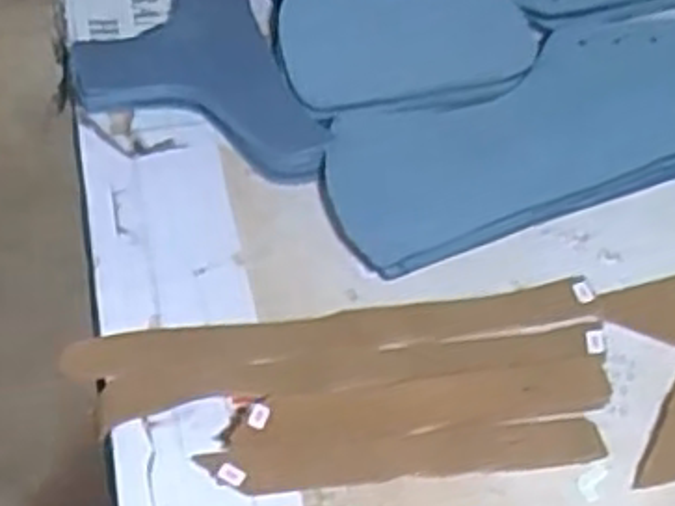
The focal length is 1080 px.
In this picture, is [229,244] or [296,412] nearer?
[296,412]

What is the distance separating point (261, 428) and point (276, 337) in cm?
4.2

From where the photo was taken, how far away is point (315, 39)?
1.560 ft

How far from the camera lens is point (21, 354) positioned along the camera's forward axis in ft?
4.71

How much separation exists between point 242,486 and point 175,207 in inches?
5.07

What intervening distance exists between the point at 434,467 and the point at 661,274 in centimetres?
12.7

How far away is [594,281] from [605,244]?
2.0 centimetres

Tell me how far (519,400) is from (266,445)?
3.47 inches

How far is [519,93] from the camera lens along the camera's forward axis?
46.2cm

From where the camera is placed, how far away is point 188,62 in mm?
465

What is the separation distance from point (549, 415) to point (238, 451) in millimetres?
106

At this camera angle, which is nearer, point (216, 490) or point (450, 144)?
point (216, 490)

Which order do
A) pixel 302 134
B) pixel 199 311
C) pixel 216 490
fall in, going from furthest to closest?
pixel 302 134 → pixel 199 311 → pixel 216 490

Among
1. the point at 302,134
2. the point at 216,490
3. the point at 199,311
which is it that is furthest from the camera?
the point at 302,134

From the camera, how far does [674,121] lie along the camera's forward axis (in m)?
0.46

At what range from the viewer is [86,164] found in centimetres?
43.6

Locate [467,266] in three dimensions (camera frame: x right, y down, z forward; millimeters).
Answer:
(49, 5, 411)

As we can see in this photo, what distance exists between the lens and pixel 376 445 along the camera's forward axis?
0.35 meters

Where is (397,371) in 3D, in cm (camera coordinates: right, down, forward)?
(2.1, 4.1, 37.6)

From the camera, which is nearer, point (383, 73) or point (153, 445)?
point (153, 445)

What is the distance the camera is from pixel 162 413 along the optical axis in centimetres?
35.9

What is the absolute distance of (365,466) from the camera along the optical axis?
35.2 centimetres

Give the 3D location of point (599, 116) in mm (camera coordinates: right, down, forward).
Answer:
(109, -57, 457)
